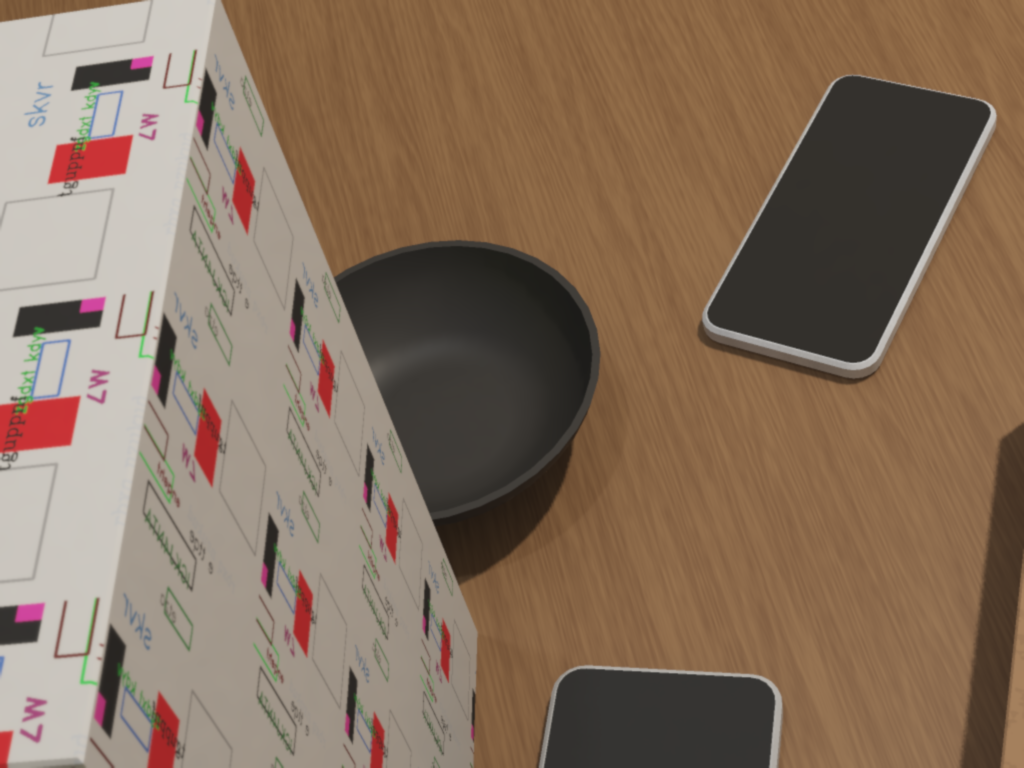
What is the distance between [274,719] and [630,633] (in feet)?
0.811

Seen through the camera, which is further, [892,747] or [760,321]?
[760,321]

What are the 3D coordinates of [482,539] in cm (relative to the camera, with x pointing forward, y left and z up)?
(67.4, 1.1, -5.7)

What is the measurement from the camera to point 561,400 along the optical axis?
691 mm

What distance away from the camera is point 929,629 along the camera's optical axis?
61.7 cm

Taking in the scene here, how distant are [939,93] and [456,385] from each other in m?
0.233

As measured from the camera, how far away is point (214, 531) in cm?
38.3

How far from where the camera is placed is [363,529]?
506 millimetres

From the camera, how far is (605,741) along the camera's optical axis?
60.6 centimetres

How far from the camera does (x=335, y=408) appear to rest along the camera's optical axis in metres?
0.490

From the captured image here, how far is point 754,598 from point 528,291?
0.153 m

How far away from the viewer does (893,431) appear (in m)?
0.669

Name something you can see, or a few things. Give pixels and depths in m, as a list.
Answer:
- phone (850, 225): 0.722 m

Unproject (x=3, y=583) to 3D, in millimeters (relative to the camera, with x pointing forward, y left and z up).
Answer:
(331, 91, -36)

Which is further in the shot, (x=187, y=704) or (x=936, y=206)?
(x=936, y=206)

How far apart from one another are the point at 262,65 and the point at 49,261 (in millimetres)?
499

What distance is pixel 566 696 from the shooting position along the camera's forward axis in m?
0.618

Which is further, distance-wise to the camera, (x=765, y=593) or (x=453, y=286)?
(x=453, y=286)
